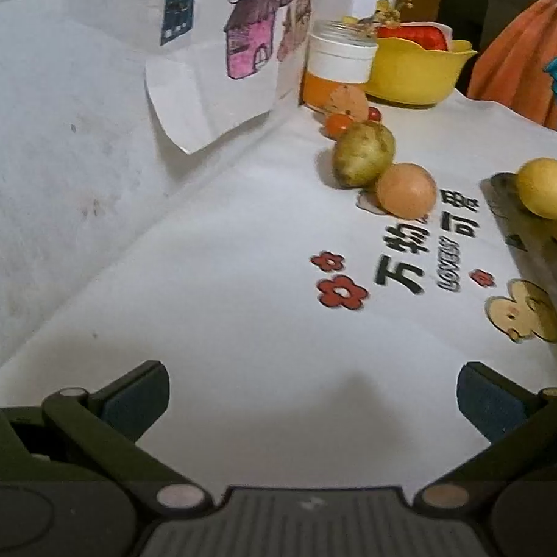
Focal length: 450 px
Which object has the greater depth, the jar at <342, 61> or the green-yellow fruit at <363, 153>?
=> The jar is more distant.
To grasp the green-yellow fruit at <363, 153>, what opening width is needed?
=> Looks like 5.3 cm.
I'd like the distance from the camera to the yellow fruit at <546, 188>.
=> Maybe 37.0 cm.
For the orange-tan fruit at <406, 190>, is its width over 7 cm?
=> No.
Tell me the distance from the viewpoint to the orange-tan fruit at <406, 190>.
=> It's 33.9 cm away.
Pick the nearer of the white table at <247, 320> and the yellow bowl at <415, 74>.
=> The white table is the nearer one.
